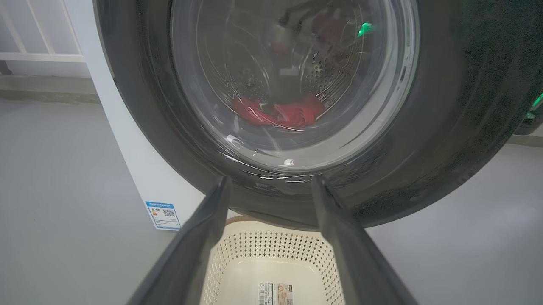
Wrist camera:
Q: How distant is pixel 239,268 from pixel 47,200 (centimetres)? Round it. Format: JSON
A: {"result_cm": 70}
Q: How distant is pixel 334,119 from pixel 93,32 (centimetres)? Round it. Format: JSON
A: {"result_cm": 39}
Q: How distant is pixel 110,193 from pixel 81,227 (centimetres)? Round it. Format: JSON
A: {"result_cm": 14}
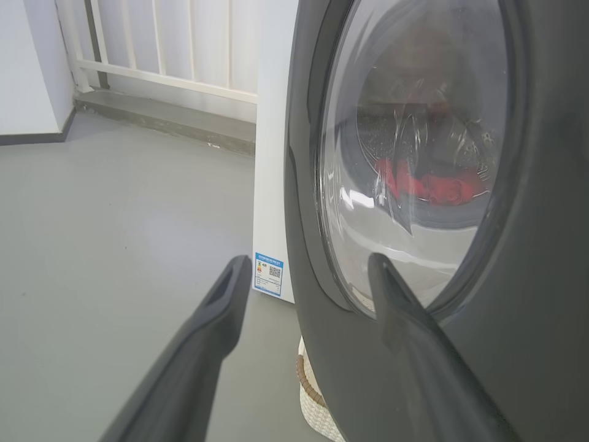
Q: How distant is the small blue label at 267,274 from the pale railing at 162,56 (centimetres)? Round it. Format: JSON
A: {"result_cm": 123}
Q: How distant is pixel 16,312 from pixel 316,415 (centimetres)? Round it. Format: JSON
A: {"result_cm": 68}
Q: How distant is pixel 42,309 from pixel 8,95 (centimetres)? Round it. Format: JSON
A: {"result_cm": 115}
